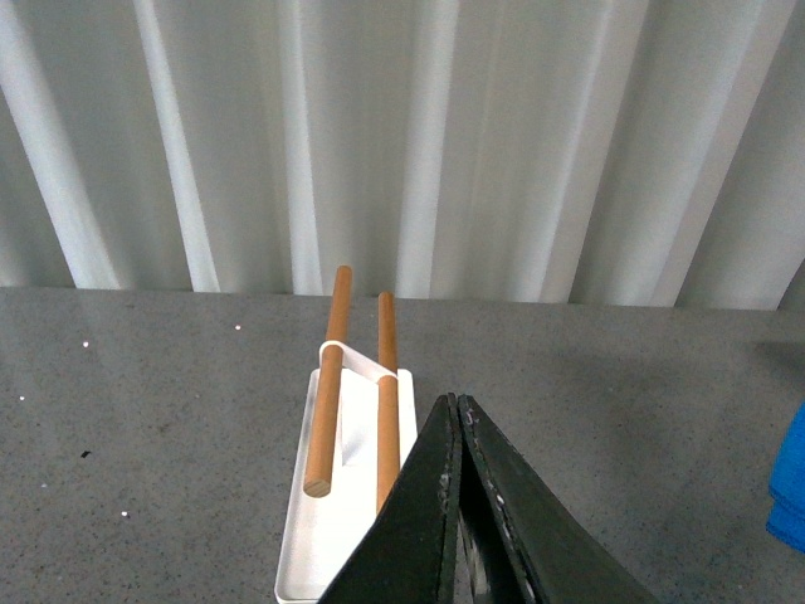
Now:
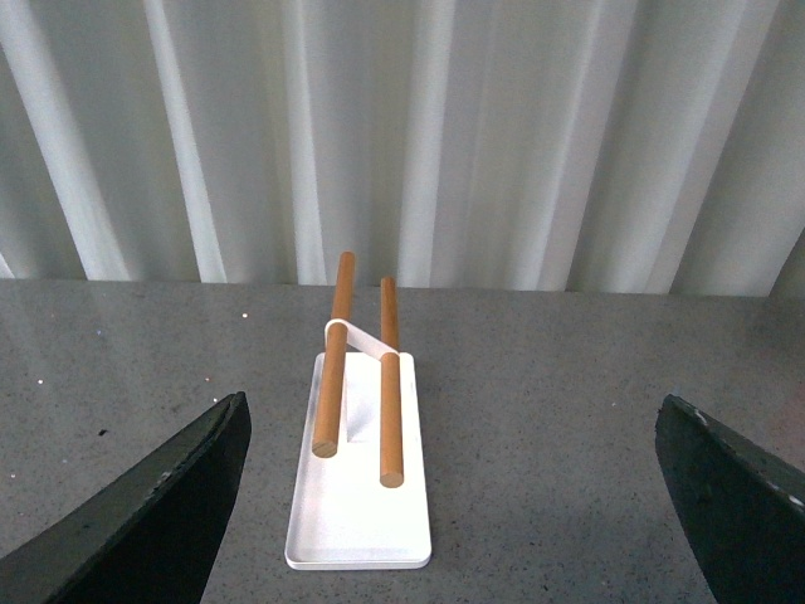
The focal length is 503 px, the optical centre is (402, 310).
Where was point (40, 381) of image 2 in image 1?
[22, 398]
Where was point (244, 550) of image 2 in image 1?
[232, 586]
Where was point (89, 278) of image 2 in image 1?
[78, 287]
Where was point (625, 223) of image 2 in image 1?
[631, 234]
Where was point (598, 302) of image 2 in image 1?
[602, 315]
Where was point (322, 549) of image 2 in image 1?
[313, 585]
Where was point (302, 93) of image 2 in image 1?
[298, 99]
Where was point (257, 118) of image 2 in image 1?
[252, 124]
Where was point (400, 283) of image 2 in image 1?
[399, 294]
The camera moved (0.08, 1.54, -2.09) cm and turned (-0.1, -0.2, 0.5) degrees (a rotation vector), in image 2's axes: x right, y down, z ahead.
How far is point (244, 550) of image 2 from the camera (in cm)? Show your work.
Match in image 1: (232, 586)
Lens distortion: small
With the camera's turn undone = (232, 586) rotated by (0.1, 0.2, -0.5) degrees = (237, 586)
Disparity in y = 586 - 550 = 36 px
Pixels from centre = 586 - 310 = 276 px
Depth = (focal length * move down - pixels from centre * move ahead) / disparity = (503 * 1.54 - 276 * (-2.09)) / 36 = (774.62 - (-576.84)) / 36 = 1351.46 / 36 = 37.5 cm
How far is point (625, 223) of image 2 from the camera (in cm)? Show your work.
Match in image 1: (631, 234)
Lens distortion: small
With the camera's turn undone = (631, 234) rotated by (0.1, 0.2, -0.5) degrees = (633, 231)
Disparity in x = 633 - 625 = 8 px, too small to triangulate
Depth ~ 70.1 cm
